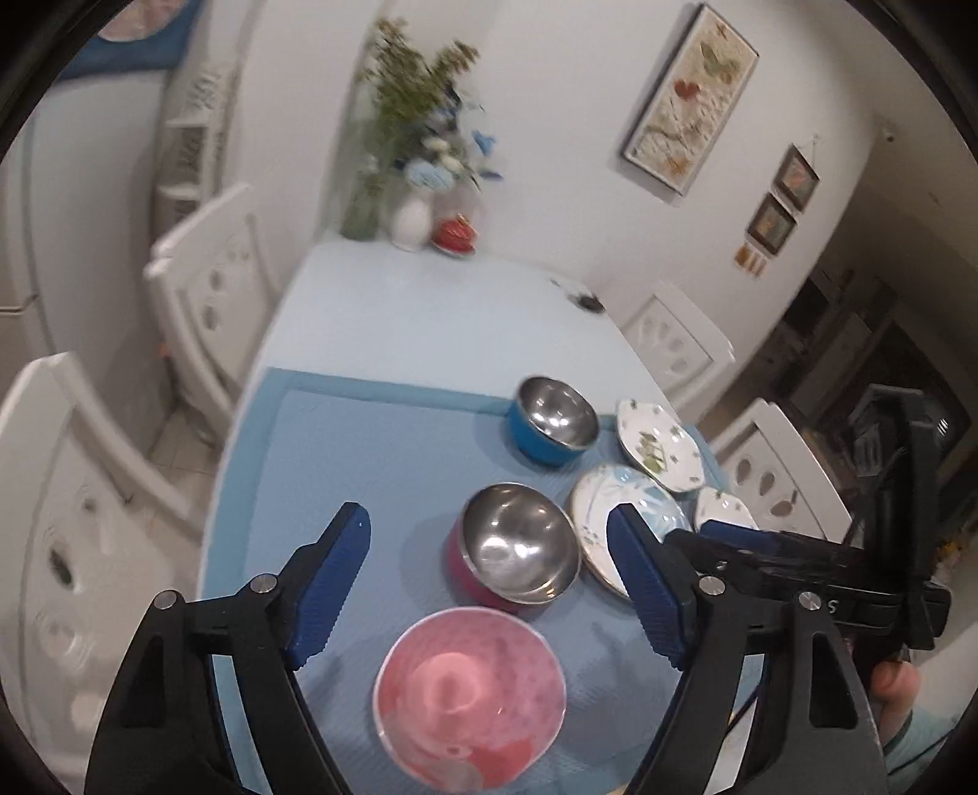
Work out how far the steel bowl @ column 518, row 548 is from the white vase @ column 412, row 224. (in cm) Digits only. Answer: 69
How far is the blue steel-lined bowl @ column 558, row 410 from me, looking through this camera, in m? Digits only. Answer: 0.47
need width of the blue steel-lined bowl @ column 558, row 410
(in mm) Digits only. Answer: 106
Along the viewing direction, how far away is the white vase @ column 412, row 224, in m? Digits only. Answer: 0.74
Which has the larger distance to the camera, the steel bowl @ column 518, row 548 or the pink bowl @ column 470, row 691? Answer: steel bowl
